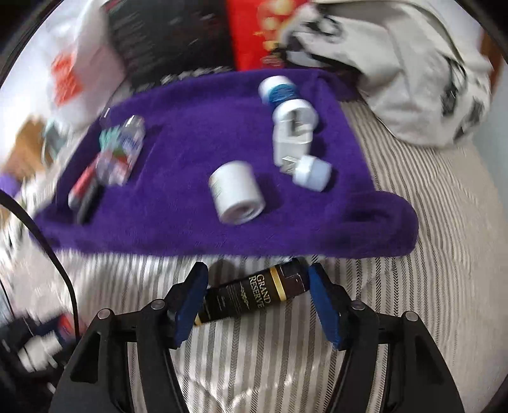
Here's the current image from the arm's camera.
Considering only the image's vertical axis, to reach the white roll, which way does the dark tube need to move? up
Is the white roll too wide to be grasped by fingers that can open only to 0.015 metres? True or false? true
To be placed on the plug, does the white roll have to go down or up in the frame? up
